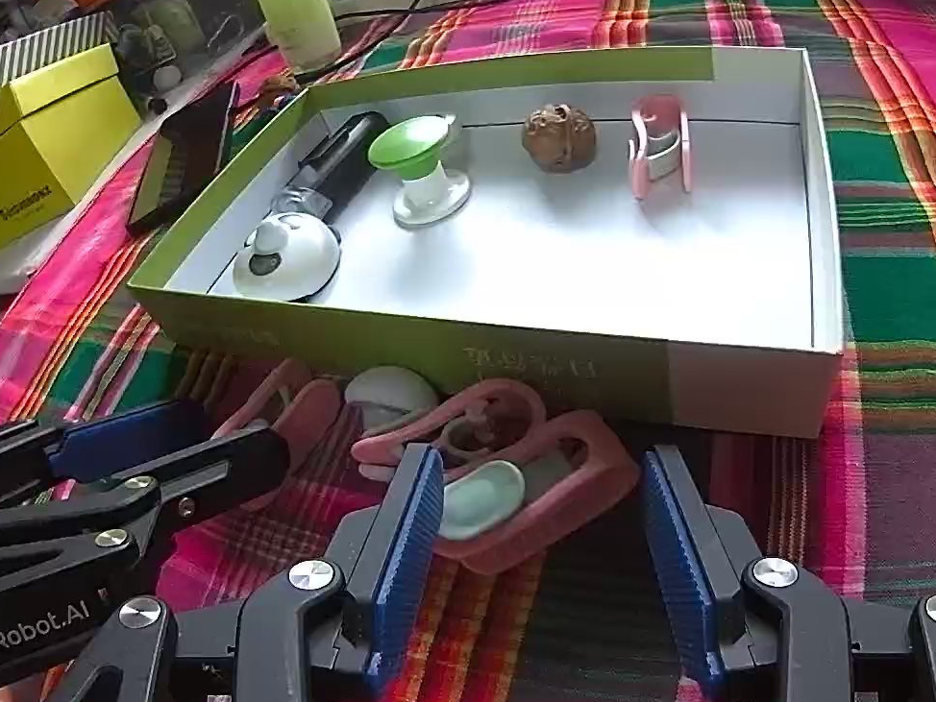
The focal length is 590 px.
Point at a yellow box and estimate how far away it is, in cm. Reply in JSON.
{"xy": [40, 138], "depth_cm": 34.9}
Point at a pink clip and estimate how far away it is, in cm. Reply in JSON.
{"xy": [660, 143], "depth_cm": 20.8}
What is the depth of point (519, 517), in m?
0.12
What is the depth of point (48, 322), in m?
0.27
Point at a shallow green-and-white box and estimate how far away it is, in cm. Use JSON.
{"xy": [697, 307], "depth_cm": 17.1}
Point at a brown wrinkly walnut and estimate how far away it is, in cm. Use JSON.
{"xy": [558, 134], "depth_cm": 21.3}
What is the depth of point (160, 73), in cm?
53.0
